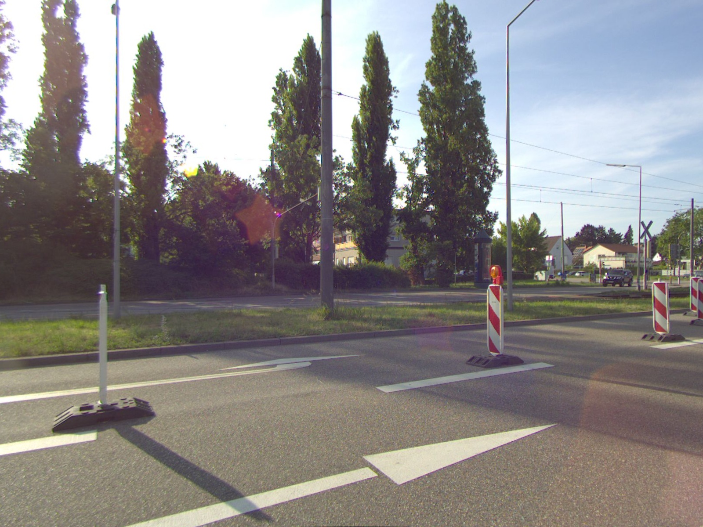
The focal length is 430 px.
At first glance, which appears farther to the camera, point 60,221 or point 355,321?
point 60,221

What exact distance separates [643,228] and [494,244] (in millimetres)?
36891

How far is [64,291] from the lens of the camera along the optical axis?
886 inches

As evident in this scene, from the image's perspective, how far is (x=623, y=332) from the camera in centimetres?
936

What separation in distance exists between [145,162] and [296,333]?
77.3 feet

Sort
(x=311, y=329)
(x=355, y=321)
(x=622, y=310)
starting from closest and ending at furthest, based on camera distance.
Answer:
(x=311, y=329) < (x=355, y=321) < (x=622, y=310)

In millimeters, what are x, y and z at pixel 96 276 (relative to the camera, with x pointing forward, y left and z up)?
(23790, 13868, -645)

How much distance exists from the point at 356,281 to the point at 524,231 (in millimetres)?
46071

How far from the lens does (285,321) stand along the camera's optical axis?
953cm

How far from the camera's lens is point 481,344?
720 centimetres

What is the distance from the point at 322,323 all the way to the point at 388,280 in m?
25.5

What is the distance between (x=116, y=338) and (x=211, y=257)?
20.4 meters

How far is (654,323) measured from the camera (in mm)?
9059

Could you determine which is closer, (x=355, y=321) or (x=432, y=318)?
(x=355, y=321)

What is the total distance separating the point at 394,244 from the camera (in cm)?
7222

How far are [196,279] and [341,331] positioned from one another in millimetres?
19915

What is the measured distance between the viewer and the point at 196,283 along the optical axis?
26135 millimetres

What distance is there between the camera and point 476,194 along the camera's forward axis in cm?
4459

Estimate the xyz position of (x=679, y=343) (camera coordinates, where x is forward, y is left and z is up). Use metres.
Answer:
(8.26, -6.36, -1.49)

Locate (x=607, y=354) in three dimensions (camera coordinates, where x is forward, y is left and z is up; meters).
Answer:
(7.10, -4.26, -1.45)

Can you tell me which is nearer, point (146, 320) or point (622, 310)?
point (146, 320)

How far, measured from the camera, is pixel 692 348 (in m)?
7.65

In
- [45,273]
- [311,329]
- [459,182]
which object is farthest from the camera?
[459,182]
